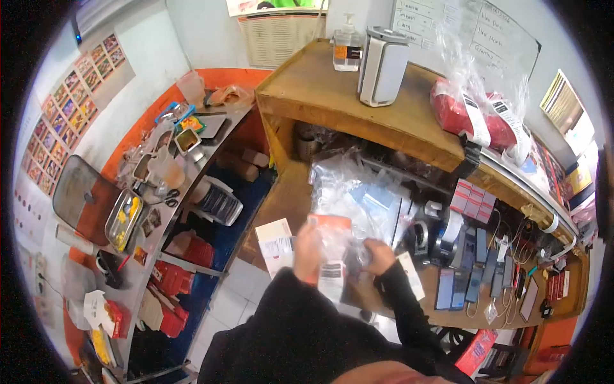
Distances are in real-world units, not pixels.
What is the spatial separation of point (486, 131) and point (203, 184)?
1.611 metres

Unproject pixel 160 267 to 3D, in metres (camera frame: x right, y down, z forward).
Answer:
(-1.244, 0.601, 1.147)

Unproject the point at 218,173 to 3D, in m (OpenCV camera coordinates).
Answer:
(-0.865, -0.182, 1.649)

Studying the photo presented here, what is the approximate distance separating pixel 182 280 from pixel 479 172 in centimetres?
178.8

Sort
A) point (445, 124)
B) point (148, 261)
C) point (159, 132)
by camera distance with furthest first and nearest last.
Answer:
point (159, 132)
point (148, 261)
point (445, 124)

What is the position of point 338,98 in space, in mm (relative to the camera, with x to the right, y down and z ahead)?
(60, -222, 420)

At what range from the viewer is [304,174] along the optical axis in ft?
2.659

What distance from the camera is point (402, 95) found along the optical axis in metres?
0.449

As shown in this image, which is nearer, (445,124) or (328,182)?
(445,124)

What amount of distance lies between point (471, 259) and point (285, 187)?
0.871m

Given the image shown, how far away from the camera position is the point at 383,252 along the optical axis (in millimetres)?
403

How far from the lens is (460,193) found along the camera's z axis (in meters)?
0.630

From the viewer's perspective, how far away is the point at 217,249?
128.3 cm

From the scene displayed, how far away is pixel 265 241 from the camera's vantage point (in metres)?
0.587

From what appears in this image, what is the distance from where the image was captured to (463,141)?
35.7 cm

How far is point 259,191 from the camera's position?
1578 mm

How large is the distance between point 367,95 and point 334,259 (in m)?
0.366

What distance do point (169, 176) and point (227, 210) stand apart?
0.601 meters

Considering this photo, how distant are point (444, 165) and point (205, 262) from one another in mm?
1480

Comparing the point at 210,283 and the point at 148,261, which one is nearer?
the point at 148,261

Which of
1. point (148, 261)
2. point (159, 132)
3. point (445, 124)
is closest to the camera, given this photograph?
point (445, 124)

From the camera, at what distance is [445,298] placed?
0.543 m

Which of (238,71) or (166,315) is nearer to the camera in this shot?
(166,315)
